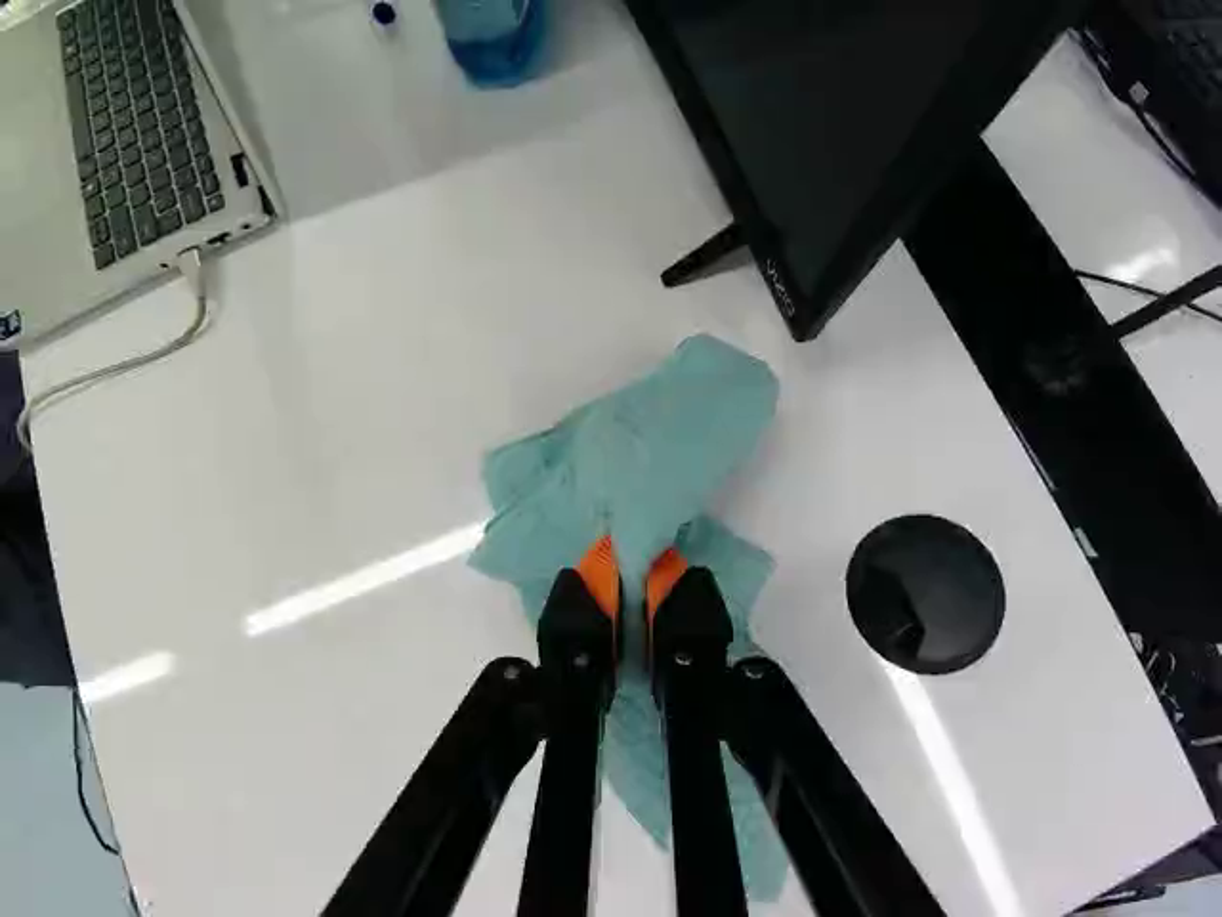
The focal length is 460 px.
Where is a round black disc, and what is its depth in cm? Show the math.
Position in the image: (927, 593)
Endpoints: (866, 534), (984, 652)
Size in the image = √((984 − 866)² + (652 − 534)²) = 167 px
Real size ≈ 9.1 cm
Depth = focal length × real size / size in the image = 460 × 9.1 / 167 = 25.1 cm
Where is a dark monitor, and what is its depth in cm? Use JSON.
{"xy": [858, 132], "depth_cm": 15.2}
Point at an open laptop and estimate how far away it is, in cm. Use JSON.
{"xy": [144, 144], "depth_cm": 31.3}
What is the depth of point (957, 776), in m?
0.247
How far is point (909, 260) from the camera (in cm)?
29.7
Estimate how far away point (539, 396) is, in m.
0.290
